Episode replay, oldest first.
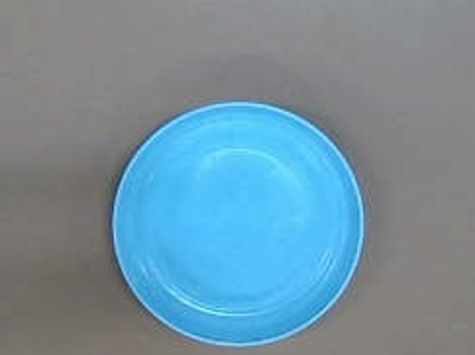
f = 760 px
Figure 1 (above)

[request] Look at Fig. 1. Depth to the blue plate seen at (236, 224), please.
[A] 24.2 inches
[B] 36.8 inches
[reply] A
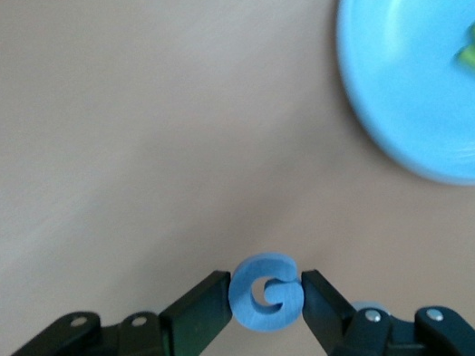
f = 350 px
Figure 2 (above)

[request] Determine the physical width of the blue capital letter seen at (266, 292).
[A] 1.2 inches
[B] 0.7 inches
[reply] A
